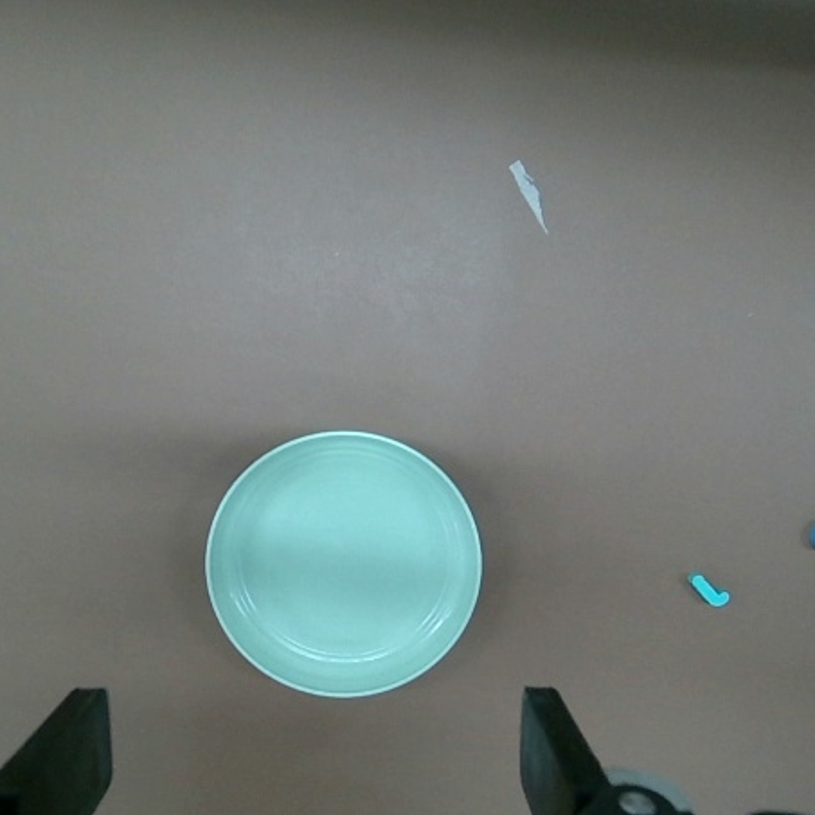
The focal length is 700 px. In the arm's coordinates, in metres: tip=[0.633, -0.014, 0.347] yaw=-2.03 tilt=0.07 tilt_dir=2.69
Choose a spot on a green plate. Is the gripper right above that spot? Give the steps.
Green plate: at (342, 562)
Where the gripper would land: (347, 449)
Offset right in the image ≈ -0.005 m
Offset up in the image ≈ -0.086 m
Image right, in the arm's axes = (cos(yaw), sin(yaw)) = (cos(-2.03), sin(-2.03)) = (-0.443, -0.896)
Image up, in the arm's axes = (-sin(yaw), cos(yaw)) = (0.896, -0.443)
Move = offset right * image right + offset up * image up = -0.005 * (-0.443, -0.896) + (-0.086) * (0.896, -0.443) = (-0.075, 0.043) m
Target = tip + move = (0.633, -0.014) + (-0.075, 0.043) = (0.558, 0.029) m
Distance to move = sqrt((-0.075)^2 + 0.043^2) = 0.086 m
Lined up (within 0.02 m)? 0.086 >= 0.02, so no
